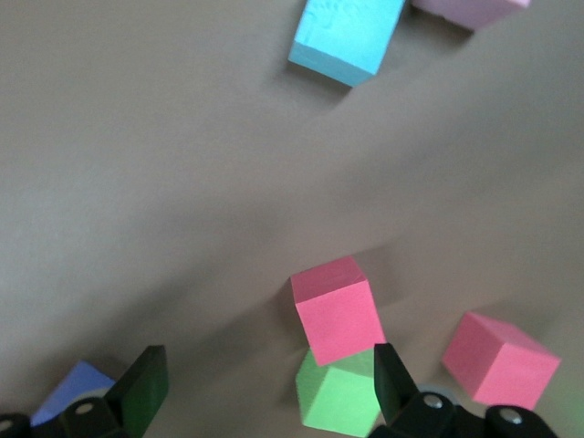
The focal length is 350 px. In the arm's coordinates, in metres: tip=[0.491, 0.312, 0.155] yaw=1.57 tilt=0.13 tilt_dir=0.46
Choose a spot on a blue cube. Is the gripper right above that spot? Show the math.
Blue cube: pixel (343, 36)
Where the gripper would land: (270, 246)
Offset right in the picture: about 0.052 m
Offset up in the picture: about 0.161 m
Picture right, in the arm's axes = (cos(yaw), sin(yaw)) = (cos(1.57), sin(1.57)) = (0.001, 1.000)
Picture up, in the arm's axes = (-sin(yaw), cos(yaw)) = (-1.000, 0.001)
Move = offset right * picture right + offset up * picture up = 0.052 * (0.001, 1.000) + 0.161 * (-1.000, 0.001) = (-0.161, 0.052) m
Goal = tip + move = (0.491, 0.312) + (-0.161, 0.052) = (0.330, 0.364) m
Distance to move = sqrt((-0.161)^2 + 0.052^2) = 0.169 m
Lined up (within 0.02 m)? 0.169 >= 0.02, so no
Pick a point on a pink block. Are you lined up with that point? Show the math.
Pink block: pixel (333, 298)
Where the gripper would land: (270, 246)
Offset right in the picture: about 0.048 m
Offset up in the picture: about -0.026 m
Picture right, in the arm's axes = (cos(yaw), sin(yaw)) = (cos(1.57), sin(1.57)) = (0.001, 1.000)
Picture up, in the arm's axes = (-sin(yaw), cos(yaw)) = (-1.000, 0.001)
Move = offset right * picture right + offset up * picture up = 0.048 * (0.001, 1.000) + (-0.026) * (-1.000, 0.001) = (0.026, 0.048) m
Goal = tip + move = (0.491, 0.312) + (0.026, 0.048) = (0.517, 0.360) m
Distance to move = sqrt(0.026^2 + 0.048^2) = 0.055 m
Lined up (within 0.02 m)? 0.055 >= 0.02, so no
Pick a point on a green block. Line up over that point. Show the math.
Green block: pixel (338, 399)
Where the gripper would land: (270, 246)
Offset right in the picture: about 0.053 m
Offset up in the picture: about -0.118 m
Picture right, in the arm's axes = (cos(yaw), sin(yaw)) = (cos(1.57), sin(1.57)) = (0.001, 1.000)
Picture up, in the arm's axes = (-sin(yaw), cos(yaw)) = (-1.000, 0.001)
Move = offset right * picture right + offset up * picture up = 0.053 * (0.001, 1.000) + (-0.118) * (-1.000, 0.001) = (0.118, 0.053) m
Goal = tip + move = (0.491, 0.312) + (0.118, 0.053) = (0.609, 0.365) m
Distance to move = sqrt(0.118^2 + 0.053^2) = 0.129 m
Lined up before moving (within 0.02 m)? 0.129 >= 0.02, so no
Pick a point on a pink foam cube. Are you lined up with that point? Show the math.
Pink foam cube: pixel (473, 14)
Where the gripper would land: (270, 246)
Offset right in the picture: about 0.158 m
Offset up in the picture: about 0.186 m
Picture right, in the arm's axes = (cos(yaw), sin(yaw)) = (cos(1.57), sin(1.57)) = (0.001, 1.000)
Picture up, in the arm's axes = (-sin(yaw), cos(yaw)) = (-1.000, 0.001)
Move = offset right * picture right + offset up * picture up = 0.158 * (0.001, 1.000) + 0.186 * (-1.000, 0.001) = (-0.186, 0.158) m
Goal = tip + move = (0.491, 0.312) + (-0.186, 0.158) = (0.305, 0.470) m
Distance to move = sqrt((-0.186)^2 + 0.158^2) = 0.244 m
Lined up (within 0.02 m)? 0.244 >= 0.02, so no
